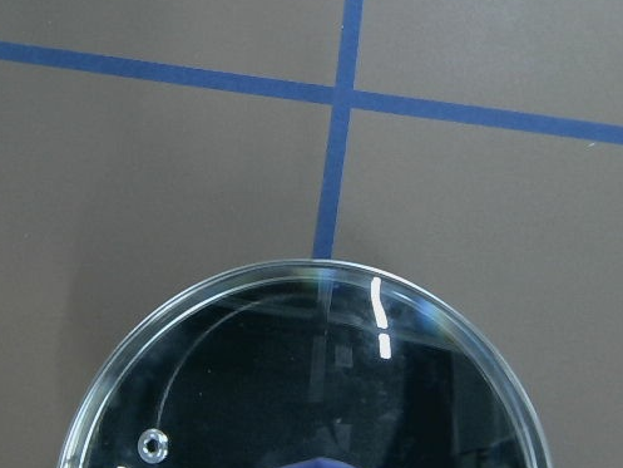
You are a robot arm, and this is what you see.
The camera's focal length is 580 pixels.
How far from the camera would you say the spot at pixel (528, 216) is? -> 12.1 inches
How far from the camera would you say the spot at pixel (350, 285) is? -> 9.9 inches
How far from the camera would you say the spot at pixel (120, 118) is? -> 12.1 inches
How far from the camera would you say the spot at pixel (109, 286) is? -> 11.8 inches
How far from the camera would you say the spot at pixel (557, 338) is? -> 12.0 inches
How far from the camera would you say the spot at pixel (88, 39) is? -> 12.2 inches
